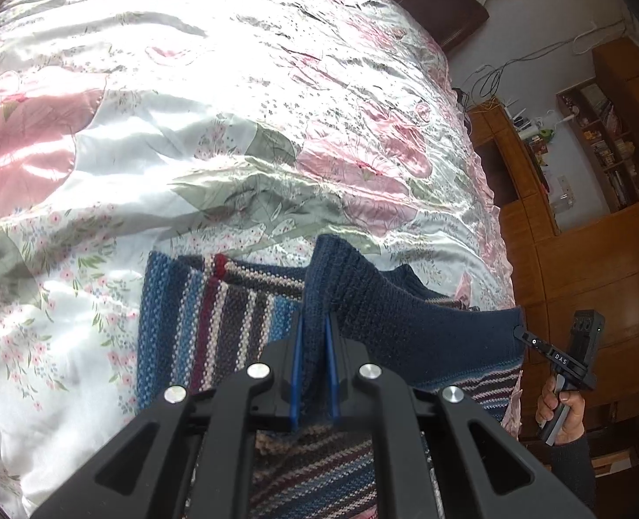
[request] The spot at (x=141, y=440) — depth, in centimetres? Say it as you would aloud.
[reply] Four centimetres
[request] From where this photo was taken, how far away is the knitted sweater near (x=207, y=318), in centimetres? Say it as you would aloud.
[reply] Nineteen centimetres
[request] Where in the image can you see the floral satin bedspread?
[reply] (x=223, y=142)
